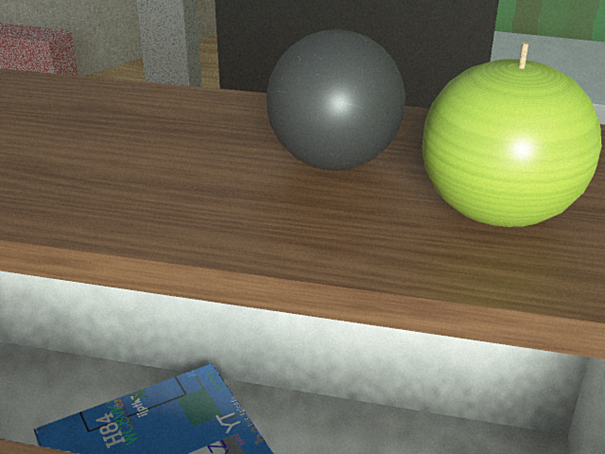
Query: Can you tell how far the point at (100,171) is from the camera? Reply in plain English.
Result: Roughly 38.0 centimetres.
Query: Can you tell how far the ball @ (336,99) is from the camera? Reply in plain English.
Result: Roughly 33.8 centimetres.
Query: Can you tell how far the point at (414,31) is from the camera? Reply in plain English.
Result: Roughly 224.2 centimetres.
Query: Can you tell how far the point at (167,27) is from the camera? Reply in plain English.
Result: Roughly 271.6 centimetres.
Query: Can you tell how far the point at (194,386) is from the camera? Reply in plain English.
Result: Roughly 41.6 centimetres.
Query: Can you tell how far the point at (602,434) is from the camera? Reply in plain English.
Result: Roughly 34.7 centimetres.
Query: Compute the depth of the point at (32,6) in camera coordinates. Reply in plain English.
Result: About 355.7 centimetres.
